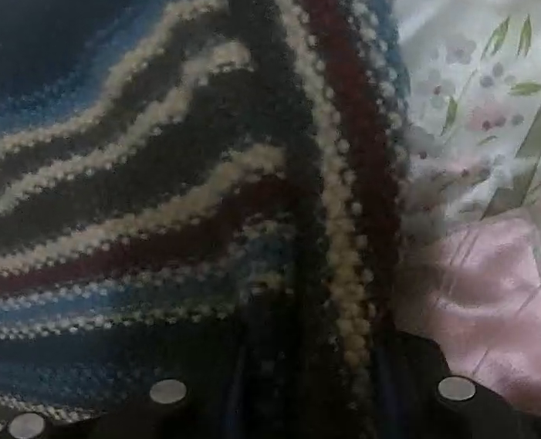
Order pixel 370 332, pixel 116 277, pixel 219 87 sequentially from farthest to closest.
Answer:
pixel 116 277
pixel 219 87
pixel 370 332

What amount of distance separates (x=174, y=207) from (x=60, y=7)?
0.390ft

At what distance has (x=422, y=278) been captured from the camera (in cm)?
10.3

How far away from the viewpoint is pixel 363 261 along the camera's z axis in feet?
0.33

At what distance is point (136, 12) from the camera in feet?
0.48

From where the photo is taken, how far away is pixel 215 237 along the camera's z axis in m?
0.12

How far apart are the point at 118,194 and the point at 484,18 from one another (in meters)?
0.12

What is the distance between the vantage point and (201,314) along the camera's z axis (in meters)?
0.12

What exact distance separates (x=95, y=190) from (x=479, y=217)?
0.12m

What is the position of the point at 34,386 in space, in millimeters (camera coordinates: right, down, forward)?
(-94, 68, 164)

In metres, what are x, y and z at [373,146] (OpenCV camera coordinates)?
(0.022, -0.015, 0.099)

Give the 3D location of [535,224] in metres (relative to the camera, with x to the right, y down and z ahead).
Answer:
(0.056, 0.002, 0.089)

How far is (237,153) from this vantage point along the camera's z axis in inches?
4.58

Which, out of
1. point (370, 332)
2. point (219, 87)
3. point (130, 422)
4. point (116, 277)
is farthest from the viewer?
point (116, 277)

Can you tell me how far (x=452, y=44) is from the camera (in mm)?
102

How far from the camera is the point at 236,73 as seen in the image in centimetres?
11.7

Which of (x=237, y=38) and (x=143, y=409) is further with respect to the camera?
(x=237, y=38)

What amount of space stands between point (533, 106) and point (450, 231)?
0.111ft

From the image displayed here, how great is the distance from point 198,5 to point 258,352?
0.10 metres

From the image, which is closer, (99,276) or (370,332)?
(370,332)

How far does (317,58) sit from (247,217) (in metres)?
0.04

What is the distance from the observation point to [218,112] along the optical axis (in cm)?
12.1

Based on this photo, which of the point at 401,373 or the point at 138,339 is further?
the point at 138,339
